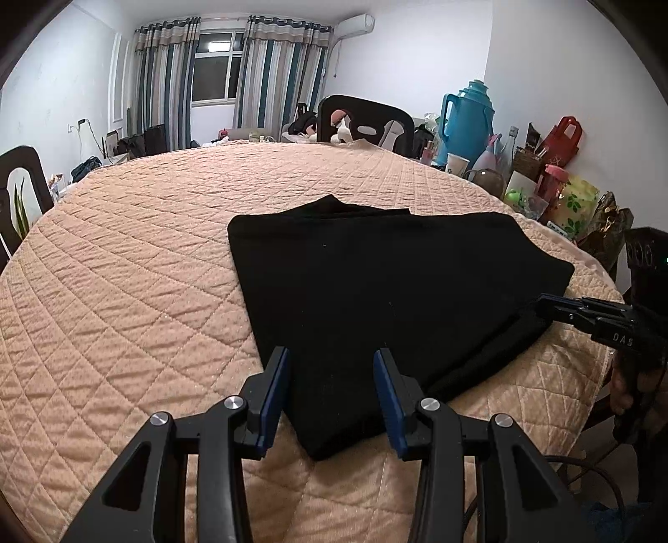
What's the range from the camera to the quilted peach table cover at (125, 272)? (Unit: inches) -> 6.4 in.
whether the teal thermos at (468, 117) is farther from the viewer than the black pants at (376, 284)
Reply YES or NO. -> YES.
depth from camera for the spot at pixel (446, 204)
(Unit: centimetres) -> 41.3 cm.
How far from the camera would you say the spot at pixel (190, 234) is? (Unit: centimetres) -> 21.7 cm.
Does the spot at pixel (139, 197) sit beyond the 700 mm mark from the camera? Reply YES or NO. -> NO.
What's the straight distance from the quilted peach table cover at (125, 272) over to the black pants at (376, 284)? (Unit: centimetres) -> 20.4 cm.
